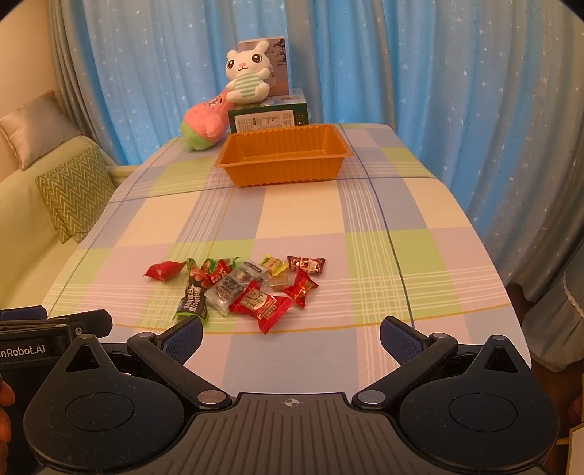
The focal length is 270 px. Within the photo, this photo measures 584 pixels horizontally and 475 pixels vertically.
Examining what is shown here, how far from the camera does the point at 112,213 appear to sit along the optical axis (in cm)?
55.7

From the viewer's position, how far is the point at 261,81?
604 mm

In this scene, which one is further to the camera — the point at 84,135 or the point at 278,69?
the point at 84,135

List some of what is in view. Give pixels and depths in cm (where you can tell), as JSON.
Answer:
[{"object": "large red packet", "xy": [264, 305], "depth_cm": 31.3}, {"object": "orange tray", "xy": [283, 155]}]

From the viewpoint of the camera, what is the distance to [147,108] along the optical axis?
1102mm

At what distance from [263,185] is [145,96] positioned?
1036 mm

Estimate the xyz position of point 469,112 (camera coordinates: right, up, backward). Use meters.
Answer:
(0.620, 0.493, -0.717)

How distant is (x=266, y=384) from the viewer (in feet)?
0.893

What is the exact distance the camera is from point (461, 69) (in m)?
0.613

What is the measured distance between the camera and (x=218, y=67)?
887 mm

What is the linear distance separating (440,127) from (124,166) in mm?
1540

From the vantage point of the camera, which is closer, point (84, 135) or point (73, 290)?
point (73, 290)

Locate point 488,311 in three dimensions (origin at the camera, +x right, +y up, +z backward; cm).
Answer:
(26.7, -8.0, -29.8)

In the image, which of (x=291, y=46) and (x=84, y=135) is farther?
(x=84, y=135)

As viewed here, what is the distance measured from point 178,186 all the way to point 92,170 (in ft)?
3.037

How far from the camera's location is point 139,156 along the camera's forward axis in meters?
1.329

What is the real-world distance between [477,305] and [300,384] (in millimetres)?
258

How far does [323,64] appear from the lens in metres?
0.774
